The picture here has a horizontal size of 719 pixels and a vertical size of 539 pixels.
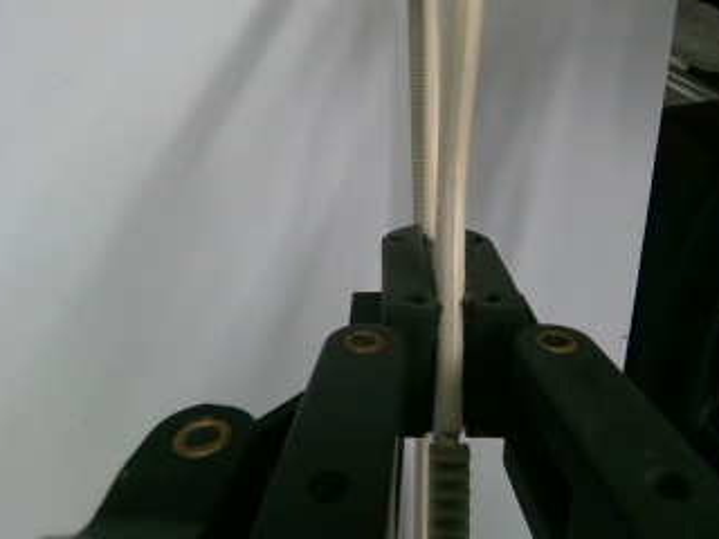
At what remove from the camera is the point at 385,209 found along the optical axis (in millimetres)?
178

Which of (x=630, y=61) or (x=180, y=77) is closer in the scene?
(x=180, y=77)

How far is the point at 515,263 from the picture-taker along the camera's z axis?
0.18m

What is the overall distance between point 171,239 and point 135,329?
0.03 m

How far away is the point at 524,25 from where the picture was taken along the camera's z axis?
0.22 m

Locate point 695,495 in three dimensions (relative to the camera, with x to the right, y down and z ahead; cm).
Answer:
(3.4, 2.3, 4.6)

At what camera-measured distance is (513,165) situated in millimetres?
194

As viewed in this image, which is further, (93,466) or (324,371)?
(93,466)

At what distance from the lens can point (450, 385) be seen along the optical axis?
8.4 centimetres

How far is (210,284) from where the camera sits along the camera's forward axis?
16.0 centimetres

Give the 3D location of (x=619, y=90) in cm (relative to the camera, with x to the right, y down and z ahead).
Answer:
(12.2, -8.4, 21.9)

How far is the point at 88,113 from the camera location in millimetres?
170

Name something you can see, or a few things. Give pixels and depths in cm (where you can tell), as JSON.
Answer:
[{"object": "ribbed bar", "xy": [421, 115]}, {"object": "smooth cream strip", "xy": [448, 337], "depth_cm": 8.6}]

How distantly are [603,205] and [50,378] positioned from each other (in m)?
0.20

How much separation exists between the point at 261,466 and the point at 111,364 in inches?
4.01

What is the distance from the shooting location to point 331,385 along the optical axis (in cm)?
6.7

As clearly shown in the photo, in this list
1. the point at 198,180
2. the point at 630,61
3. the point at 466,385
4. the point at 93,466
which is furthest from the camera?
the point at 630,61

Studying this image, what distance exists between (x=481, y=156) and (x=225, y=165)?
9.8 centimetres
